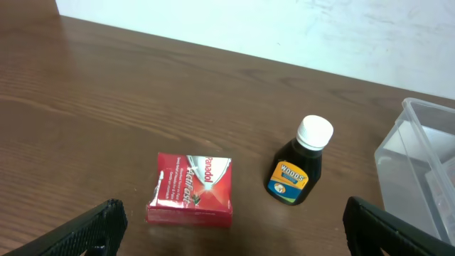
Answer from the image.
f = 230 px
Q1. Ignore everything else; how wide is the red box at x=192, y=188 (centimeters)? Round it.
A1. 8 cm

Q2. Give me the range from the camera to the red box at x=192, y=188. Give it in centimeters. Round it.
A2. 24 cm

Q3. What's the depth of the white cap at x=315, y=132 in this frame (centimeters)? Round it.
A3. 21 cm

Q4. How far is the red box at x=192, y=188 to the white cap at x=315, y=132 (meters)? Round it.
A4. 0.13 m

